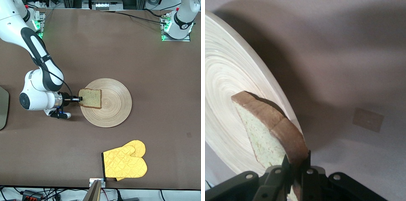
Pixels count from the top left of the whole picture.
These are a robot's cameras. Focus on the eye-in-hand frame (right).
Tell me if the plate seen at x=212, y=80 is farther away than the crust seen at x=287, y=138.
Yep.

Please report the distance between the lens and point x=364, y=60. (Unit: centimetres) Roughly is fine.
About 14 cm from the camera.

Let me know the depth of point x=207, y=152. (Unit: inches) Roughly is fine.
20 in or so.

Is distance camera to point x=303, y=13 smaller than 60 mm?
Nope.

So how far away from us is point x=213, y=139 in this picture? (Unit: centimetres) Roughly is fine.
The depth is 32 cm.

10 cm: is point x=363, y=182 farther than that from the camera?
Yep.

